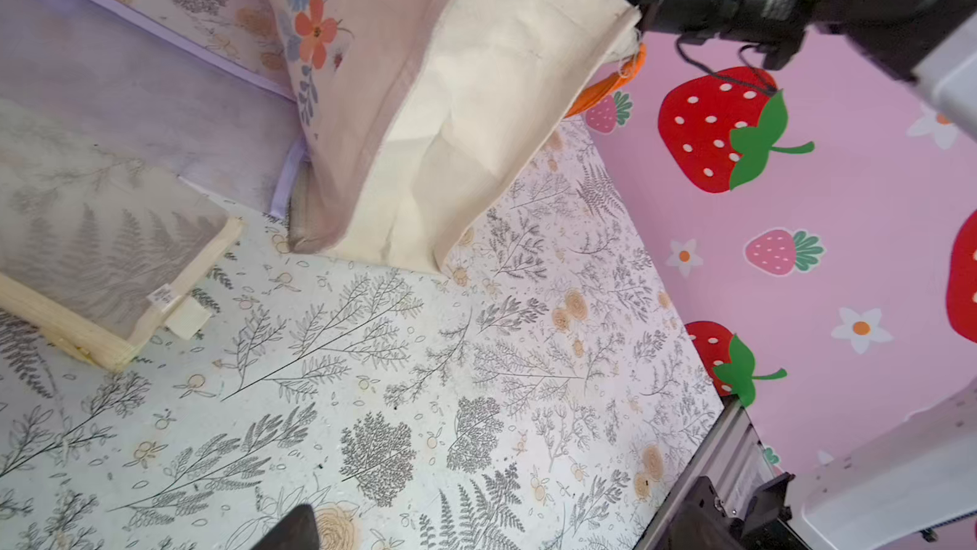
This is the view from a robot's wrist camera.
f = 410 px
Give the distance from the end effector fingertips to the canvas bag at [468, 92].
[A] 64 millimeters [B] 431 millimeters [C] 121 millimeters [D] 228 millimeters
[D]

